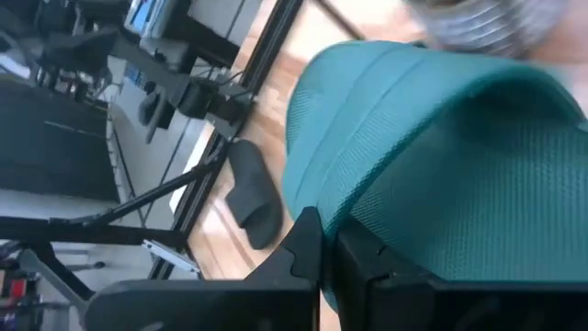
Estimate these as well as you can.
closer: the point at [222, 128] or the point at [110, 128]: point at [222, 128]
the point at [454, 90] depth value (mm): 79
additional distance the point at [214, 166] beyond the point at [274, 264] (mm): 667
the point at [268, 142] → the point at [274, 264] length (mm): 578
further back: the point at [268, 142] or the point at [465, 195]: point at [268, 142]
the point at [222, 128] to the point at [454, 90] dist (mm): 694
